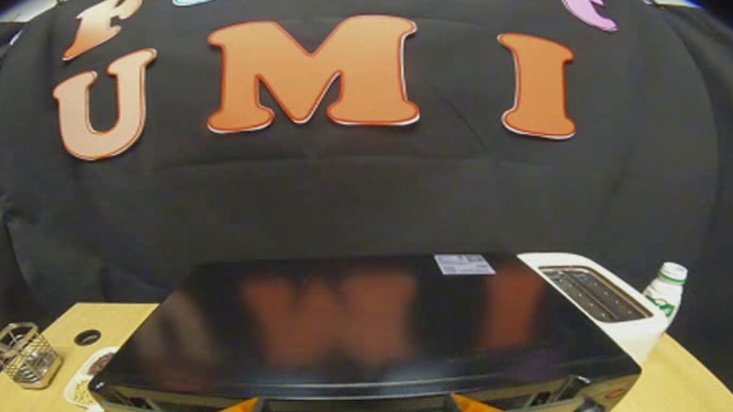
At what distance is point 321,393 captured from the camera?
0.162m

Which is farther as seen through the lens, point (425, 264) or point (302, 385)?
point (425, 264)

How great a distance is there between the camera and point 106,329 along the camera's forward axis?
533 mm

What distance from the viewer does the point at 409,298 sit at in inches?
10.54

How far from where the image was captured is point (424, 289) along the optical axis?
28.1cm

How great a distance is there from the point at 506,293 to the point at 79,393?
0.579 m

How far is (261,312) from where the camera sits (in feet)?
0.817

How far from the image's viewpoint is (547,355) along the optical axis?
0.185 m

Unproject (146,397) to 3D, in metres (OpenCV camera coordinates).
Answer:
(-0.134, 0.123, 0.156)

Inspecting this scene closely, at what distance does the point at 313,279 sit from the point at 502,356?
0.581 feet

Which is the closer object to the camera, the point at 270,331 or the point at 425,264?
the point at 270,331

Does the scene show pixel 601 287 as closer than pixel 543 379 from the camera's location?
No

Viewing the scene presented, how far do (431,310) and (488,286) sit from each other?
6.8 centimetres

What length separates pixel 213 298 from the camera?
0.274m

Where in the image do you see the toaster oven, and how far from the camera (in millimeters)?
(347,330), 226 millimeters

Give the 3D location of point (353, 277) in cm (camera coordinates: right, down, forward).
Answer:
(-1.1, 7.0, 30.6)

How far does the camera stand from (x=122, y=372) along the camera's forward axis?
16.8 cm

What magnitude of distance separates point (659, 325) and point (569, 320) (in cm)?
15.8

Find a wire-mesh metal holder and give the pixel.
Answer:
(26, 356)
